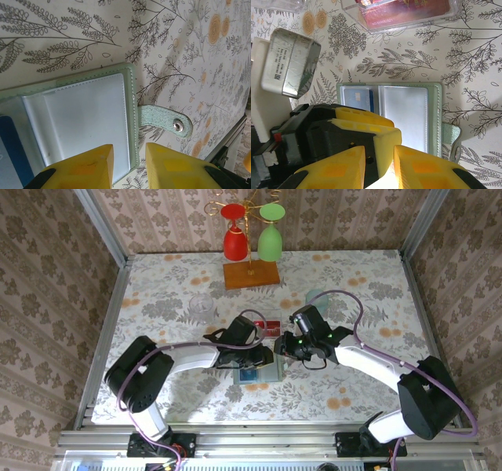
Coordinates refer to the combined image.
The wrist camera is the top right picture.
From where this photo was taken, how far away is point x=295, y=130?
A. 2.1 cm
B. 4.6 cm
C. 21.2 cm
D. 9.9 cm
D
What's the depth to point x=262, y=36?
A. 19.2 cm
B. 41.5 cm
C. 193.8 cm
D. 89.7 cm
B
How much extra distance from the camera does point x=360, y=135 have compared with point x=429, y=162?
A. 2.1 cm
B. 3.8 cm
B
